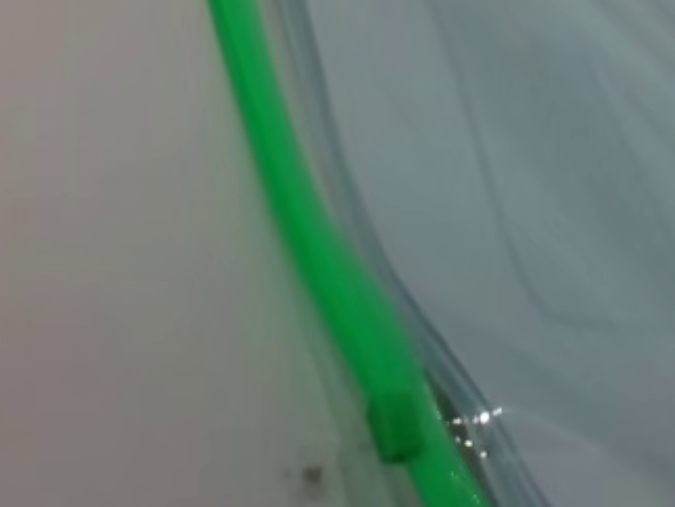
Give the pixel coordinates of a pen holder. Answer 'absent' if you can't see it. absent
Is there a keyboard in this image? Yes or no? No
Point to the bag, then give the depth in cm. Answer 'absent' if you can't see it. [665, 282], 32.8 cm
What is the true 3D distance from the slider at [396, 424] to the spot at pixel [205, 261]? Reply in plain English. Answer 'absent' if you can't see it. It comes to 4.7 cm.
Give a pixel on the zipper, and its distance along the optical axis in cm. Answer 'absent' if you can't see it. [268, 147], 26.7 cm
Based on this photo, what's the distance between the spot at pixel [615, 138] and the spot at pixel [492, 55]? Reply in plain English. Close to 4.5 cm.
